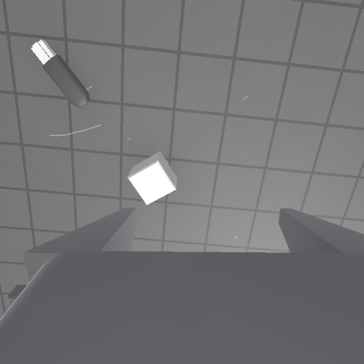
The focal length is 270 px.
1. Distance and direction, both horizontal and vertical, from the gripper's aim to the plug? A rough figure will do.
11 cm to the left; 7 cm up
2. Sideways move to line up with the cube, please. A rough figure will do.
4 cm to the left
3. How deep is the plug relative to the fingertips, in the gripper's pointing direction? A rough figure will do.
10 cm
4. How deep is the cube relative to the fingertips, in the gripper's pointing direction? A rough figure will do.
9 cm
